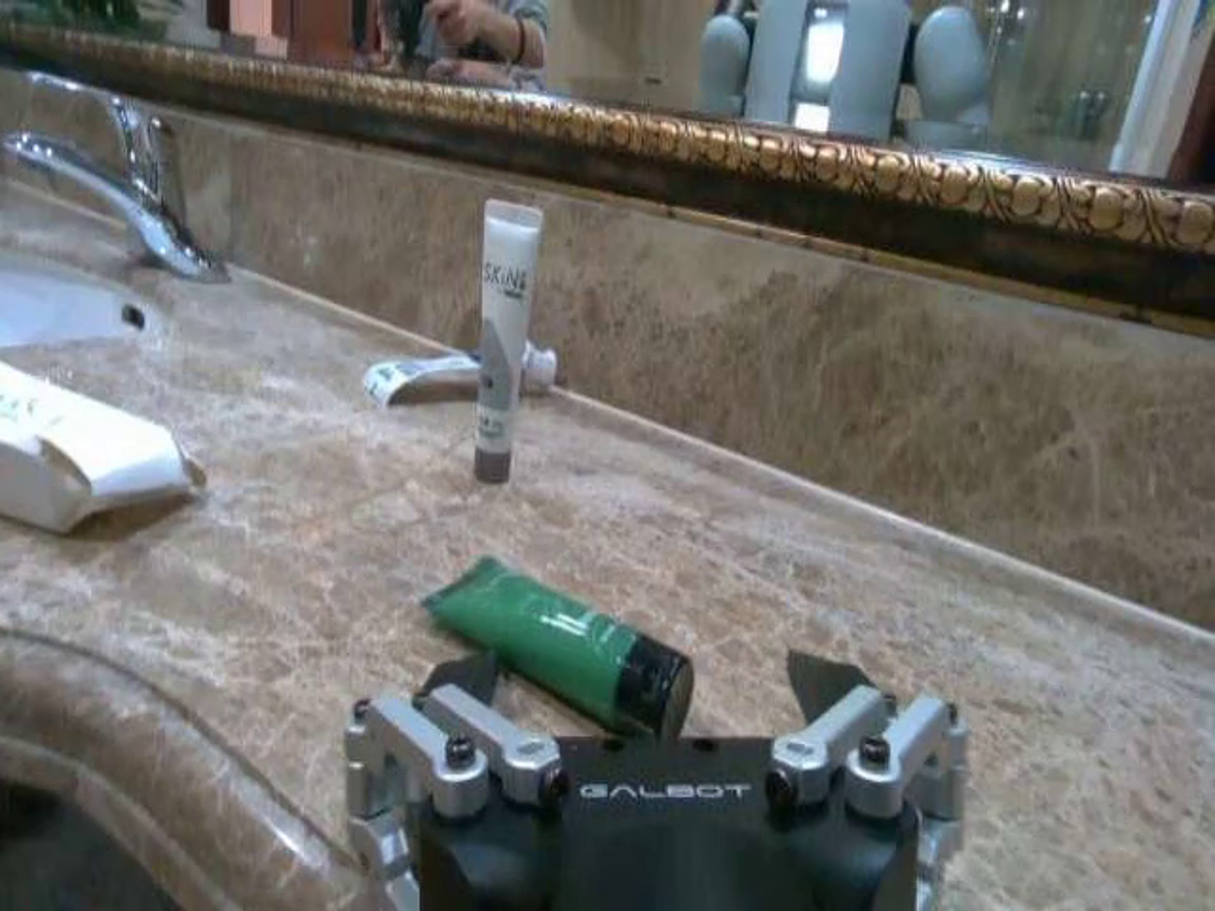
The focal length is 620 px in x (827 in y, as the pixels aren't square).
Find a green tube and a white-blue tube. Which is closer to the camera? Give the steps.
Green tube: at (549, 644), depth: about 20.8 cm
White-blue tube: at (452, 372), depth: about 46.2 cm
Comparison: 20.8 < 46.2
Answer: green tube
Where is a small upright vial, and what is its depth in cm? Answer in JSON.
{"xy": [504, 333], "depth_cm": 33.6}
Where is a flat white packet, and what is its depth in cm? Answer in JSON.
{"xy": [78, 458], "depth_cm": 22.6}
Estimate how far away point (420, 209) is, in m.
0.592
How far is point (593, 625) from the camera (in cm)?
20.9
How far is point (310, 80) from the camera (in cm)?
62.1
